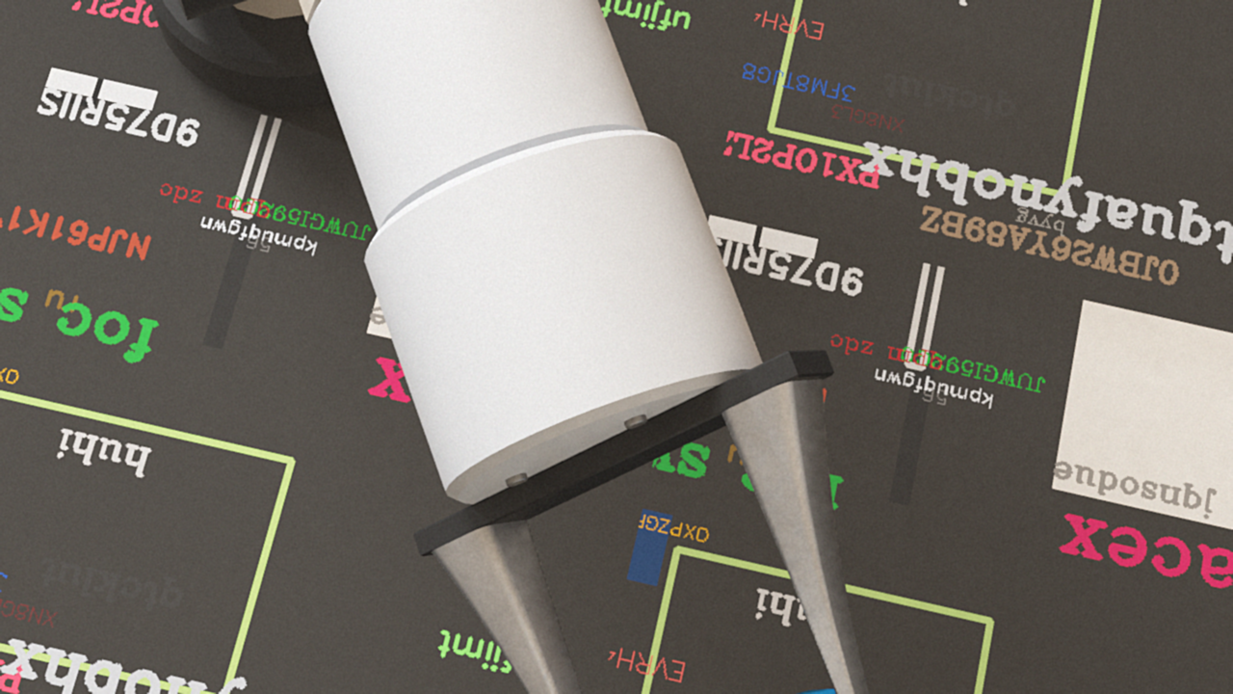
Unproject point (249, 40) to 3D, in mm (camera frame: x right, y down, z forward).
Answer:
(-140, -117, 838)

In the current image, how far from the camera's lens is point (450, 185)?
469mm

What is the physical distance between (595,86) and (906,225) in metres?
0.40

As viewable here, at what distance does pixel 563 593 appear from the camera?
81.0cm

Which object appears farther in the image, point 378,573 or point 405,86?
point 378,573

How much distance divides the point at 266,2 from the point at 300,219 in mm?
84

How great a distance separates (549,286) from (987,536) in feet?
1.32

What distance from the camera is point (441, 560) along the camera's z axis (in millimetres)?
506

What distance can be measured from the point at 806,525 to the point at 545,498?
6.5 cm

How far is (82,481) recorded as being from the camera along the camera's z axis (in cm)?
81.7

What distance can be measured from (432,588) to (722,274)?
0.35 m

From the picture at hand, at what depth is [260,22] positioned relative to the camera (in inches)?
33.10

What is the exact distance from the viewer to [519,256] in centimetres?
46.2

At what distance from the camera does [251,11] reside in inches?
33.09

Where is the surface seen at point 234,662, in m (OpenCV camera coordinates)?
(-0.139, 0.115, 0.798)

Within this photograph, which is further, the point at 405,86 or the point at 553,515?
the point at 553,515

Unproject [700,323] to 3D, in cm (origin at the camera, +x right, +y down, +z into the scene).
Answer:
(1.8, -0.5, 46.8)

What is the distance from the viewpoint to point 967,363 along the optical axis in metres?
0.84

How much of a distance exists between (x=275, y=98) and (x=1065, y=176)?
0.31 m

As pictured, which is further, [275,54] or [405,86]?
[275,54]

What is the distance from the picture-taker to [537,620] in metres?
0.50
